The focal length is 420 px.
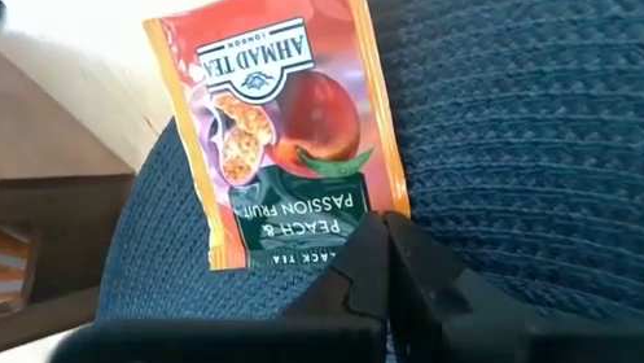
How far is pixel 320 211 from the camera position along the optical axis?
0.114 m

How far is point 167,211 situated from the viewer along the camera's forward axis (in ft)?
0.472

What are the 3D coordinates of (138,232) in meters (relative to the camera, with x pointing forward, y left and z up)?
(0.153, 0.064, -0.018)

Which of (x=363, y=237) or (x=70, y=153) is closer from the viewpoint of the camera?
(x=363, y=237)

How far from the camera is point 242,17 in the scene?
10.5 centimetres

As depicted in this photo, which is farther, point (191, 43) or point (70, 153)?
point (70, 153)

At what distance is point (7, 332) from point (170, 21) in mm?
156

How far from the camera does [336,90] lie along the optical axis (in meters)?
0.103

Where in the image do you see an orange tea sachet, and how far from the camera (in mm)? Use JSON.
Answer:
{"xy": [277, 117], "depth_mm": 111}

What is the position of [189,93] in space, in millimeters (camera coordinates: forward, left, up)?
(116, 36, 24)

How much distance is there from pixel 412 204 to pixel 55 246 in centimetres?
15.3

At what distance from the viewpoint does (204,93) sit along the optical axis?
0.115 meters

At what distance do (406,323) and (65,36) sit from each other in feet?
0.520

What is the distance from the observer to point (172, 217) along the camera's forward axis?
14.3 cm

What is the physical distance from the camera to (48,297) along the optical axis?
0.188m

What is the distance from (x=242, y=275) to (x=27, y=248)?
0.336ft

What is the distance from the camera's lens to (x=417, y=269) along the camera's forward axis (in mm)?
76
